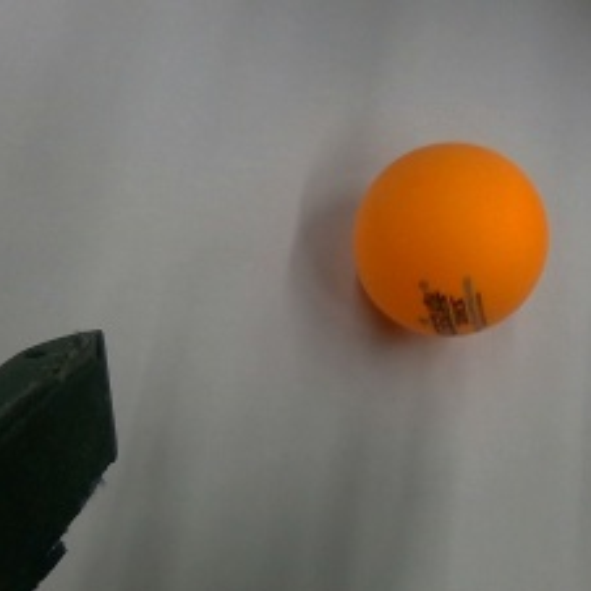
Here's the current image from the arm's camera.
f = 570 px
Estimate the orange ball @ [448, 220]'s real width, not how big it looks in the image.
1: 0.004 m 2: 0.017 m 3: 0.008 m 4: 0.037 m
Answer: 4
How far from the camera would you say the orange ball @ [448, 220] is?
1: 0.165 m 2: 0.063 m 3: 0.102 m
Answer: 3
